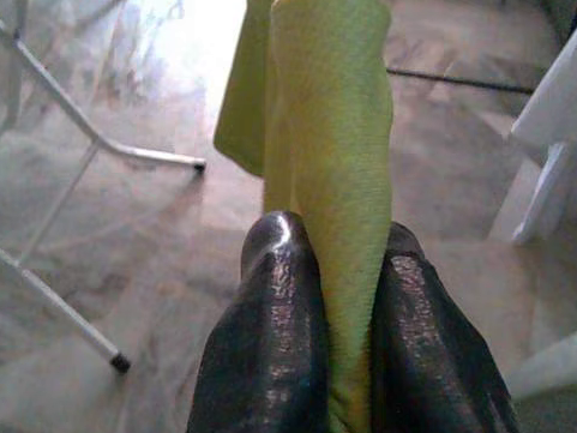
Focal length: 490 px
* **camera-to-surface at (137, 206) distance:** 105.6cm.
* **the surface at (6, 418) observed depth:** 80.1cm.
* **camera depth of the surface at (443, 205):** 110.4cm.
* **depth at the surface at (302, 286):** 6.7cm.
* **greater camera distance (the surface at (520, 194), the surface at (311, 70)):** The surface at (520, 194).
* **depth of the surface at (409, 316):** 6.2cm.
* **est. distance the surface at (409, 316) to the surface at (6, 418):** 93.3cm.
